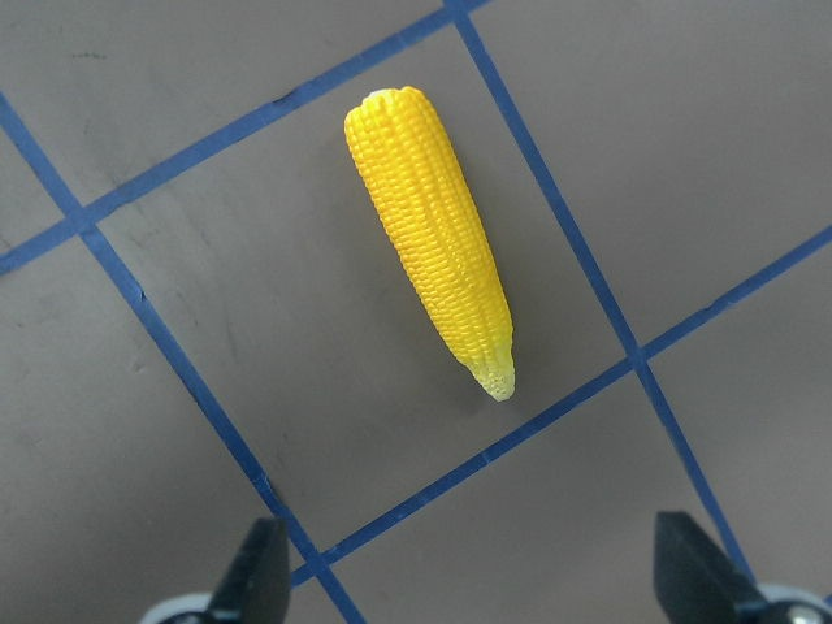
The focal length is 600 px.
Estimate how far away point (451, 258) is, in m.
0.316
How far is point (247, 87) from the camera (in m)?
0.331
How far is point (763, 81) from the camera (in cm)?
38.4
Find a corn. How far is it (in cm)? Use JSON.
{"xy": [397, 139], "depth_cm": 30.4}
